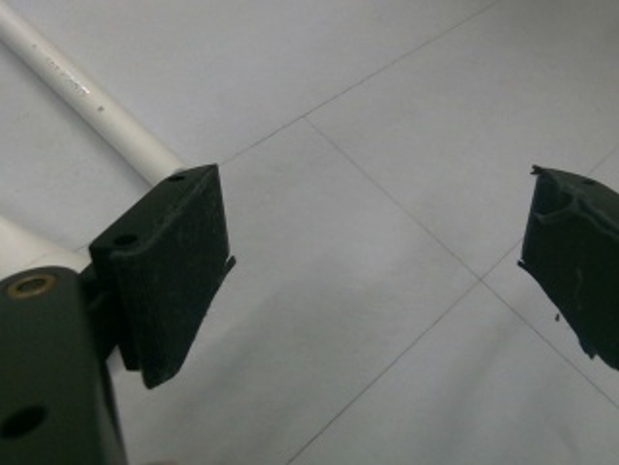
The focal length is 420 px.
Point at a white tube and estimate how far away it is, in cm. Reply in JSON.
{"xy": [132, 140], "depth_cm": 14.4}
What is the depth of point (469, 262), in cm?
14.0
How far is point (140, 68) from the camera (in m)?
0.177
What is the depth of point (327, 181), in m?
0.154
